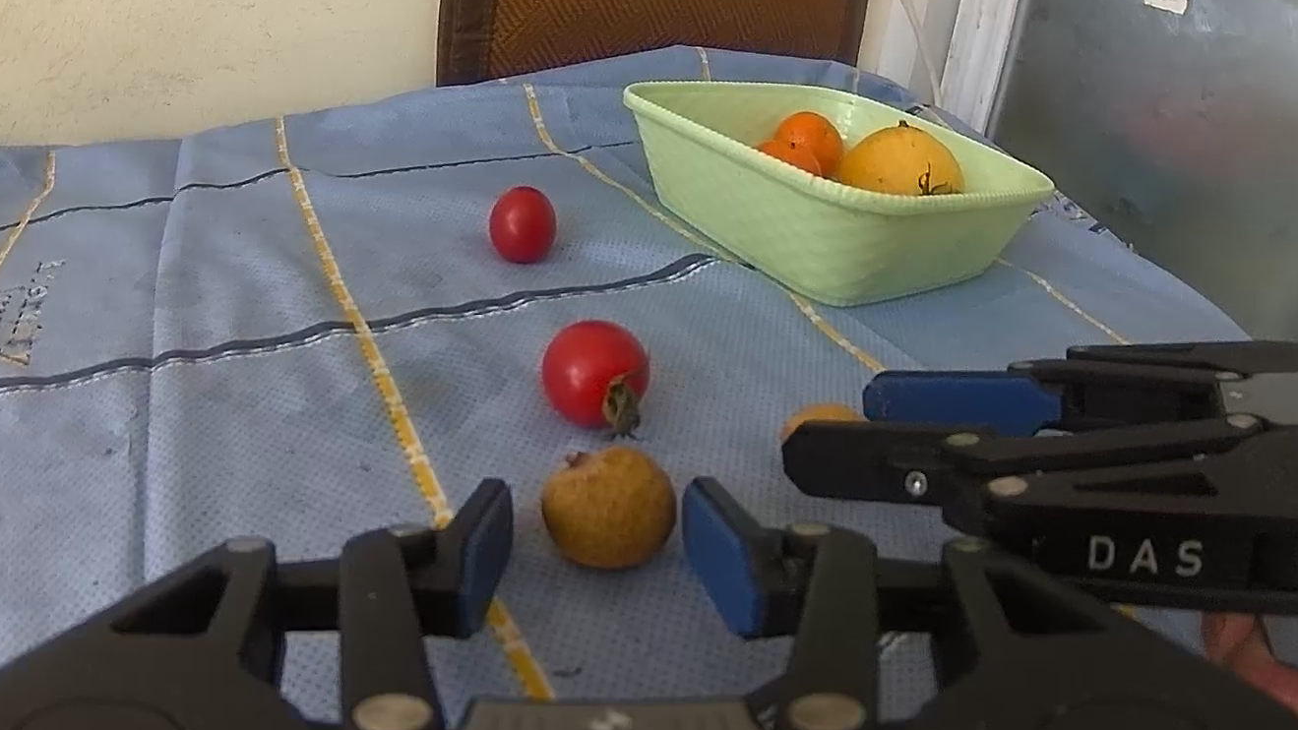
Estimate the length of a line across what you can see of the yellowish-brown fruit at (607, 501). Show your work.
Physical size ~ 2.6 cm
Endpoints: (598, 451), (620, 567)
Size in the image = sqrt((620 - 598)**2 + (567 - 451)**2) = 118 px
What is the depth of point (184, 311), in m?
0.229
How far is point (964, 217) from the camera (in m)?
0.268
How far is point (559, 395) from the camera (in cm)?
19.7
